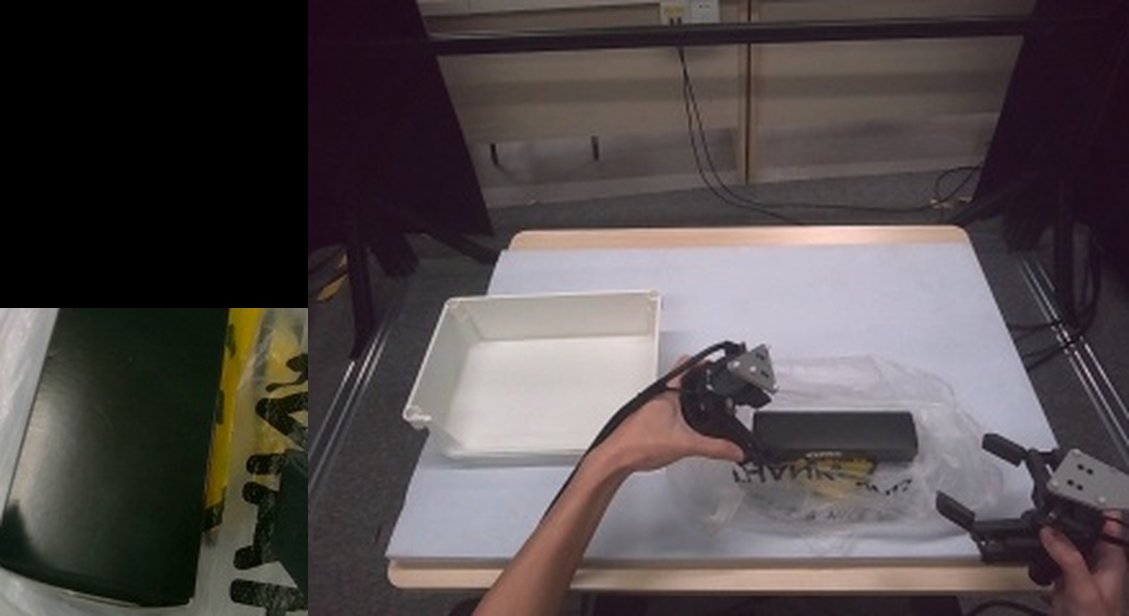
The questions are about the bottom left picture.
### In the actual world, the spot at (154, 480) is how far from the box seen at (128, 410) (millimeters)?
About 21 millimetres apart.

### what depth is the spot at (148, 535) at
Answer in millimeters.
The depth is 124 millimetres.

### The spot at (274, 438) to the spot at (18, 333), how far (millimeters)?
About 111 millimetres, straight-line.

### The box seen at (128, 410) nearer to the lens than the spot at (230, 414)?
yes

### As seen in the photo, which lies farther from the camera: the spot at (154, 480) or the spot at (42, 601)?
It would be the spot at (42, 601).

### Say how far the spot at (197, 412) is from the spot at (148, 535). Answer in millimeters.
My estimate is 37 millimetres.

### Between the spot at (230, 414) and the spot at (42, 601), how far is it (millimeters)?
Straight line: 86 millimetres.

